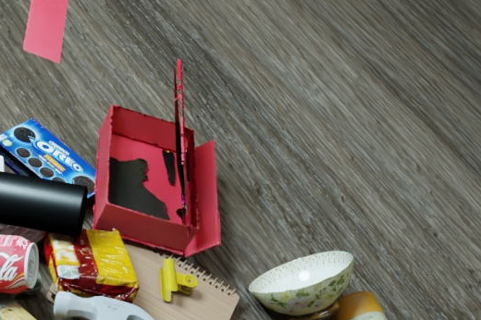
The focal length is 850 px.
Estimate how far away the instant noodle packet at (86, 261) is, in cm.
100.3
